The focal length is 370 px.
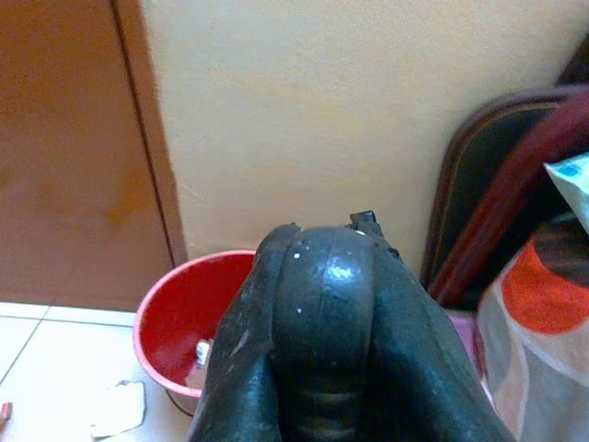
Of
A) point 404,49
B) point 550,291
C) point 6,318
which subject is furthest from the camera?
point 6,318

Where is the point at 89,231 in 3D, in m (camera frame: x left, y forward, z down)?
(0.418, 0.756, 0.032)

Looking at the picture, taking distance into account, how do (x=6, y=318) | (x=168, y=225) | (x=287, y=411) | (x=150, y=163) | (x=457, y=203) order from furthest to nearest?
(x=6, y=318), (x=168, y=225), (x=150, y=163), (x=457, y=203), (x=287, y=411)

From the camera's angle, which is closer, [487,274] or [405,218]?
[487,274]

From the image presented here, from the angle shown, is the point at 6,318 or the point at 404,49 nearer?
the point at 404,49

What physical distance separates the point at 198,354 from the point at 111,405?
0.197m

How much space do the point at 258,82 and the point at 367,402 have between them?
0.505 meters

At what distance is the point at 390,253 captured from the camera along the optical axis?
74 millimetres

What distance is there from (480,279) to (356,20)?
15.51 inches

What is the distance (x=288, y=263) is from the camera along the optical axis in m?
0.064

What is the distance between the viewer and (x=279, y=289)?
0.062 m

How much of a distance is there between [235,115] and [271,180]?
125mm

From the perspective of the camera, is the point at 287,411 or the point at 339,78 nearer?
the point at 287,411

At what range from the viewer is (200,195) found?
2.178 ft

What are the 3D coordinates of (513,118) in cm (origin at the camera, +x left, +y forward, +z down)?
(-27.4, 47.1, -12.3)

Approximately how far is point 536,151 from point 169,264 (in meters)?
0.686

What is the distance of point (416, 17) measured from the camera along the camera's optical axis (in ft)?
1.468

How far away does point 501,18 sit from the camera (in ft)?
1.452

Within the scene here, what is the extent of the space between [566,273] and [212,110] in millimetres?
487

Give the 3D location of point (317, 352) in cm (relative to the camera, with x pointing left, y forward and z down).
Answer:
(-0.3, 5.7, 2.1)

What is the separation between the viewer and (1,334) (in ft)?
2.909

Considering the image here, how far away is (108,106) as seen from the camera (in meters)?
0.563

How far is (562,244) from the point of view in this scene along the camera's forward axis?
0.408m
